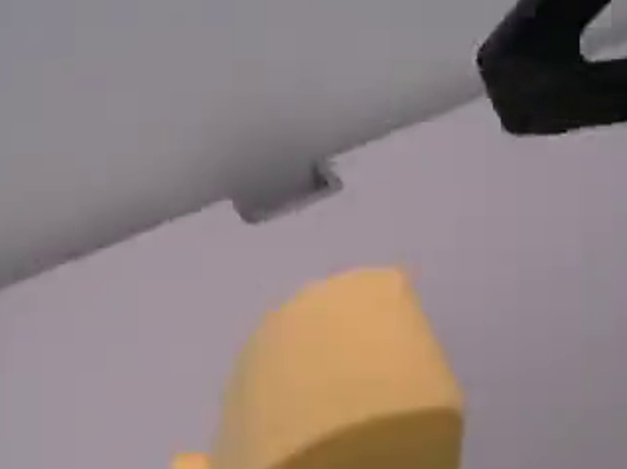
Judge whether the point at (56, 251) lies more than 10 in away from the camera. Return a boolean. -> true
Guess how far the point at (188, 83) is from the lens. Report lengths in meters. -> It's roughly 0.455 m from the lens.
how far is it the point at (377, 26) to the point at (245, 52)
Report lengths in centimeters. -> The distance is about 8.6 cm.
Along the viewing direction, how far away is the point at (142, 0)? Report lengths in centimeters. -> The camera is 41.4 cm from the point at (142, 0).
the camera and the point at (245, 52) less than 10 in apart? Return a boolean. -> false
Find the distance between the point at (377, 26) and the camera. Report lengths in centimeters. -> 48.8 cm from the camera.
